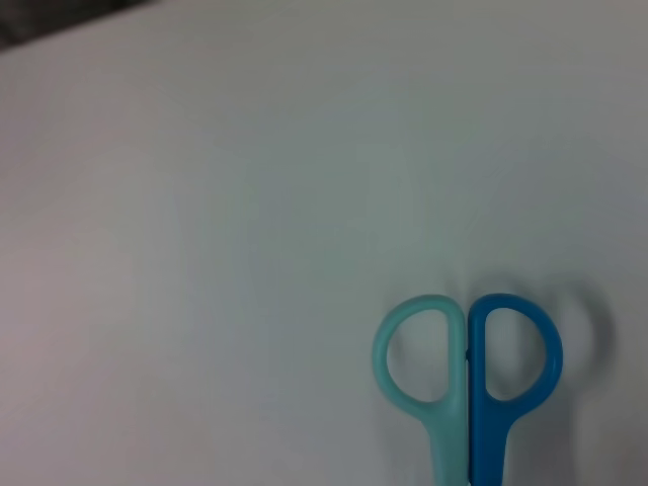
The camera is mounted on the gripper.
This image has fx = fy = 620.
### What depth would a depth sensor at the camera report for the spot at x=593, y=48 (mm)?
The depth is 196 mm.

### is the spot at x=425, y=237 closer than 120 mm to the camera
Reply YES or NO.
NO

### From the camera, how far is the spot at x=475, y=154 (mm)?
It's about 202 mm away.

